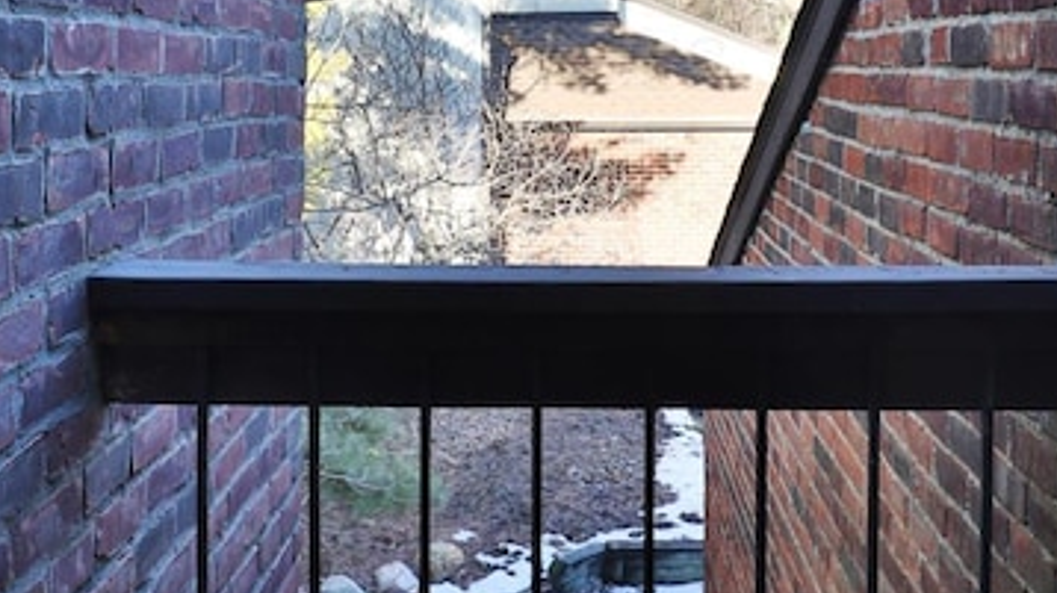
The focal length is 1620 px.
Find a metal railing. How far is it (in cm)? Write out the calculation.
Location: (594, 370)
Edges: (196, 511), (993, 494)
Span in pixels = √((993 − 196)² + (511 − 494)²) = 797 px
True span ≈ 104.3 cm
Distance = focal length × true span ÷ span in pixels = 1620 × 104.3 ÷ 797 = 212.0 cm
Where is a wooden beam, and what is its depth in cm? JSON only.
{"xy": [594, 334], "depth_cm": 211.7}
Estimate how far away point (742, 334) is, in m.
2.116
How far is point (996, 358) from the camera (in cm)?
205.8
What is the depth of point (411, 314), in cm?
212.2
